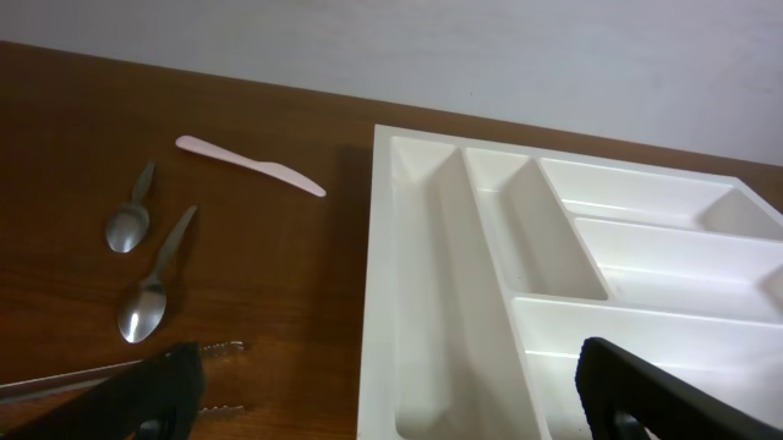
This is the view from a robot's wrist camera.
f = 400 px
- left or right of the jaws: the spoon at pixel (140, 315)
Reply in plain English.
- Relative to my fingers, the spoon at pixel (140, 315) is on my left.
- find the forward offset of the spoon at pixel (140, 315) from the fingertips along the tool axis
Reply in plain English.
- The approach-axis offset between the TCP and the spoon at pixel (140, 315) is 12.7 cm.
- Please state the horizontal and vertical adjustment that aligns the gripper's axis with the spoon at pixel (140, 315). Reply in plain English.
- The alignment correction needed for the spoon at pixel (140, 315) in the end effector's frame is 16.0 cm to the left and 9.2 cm down.
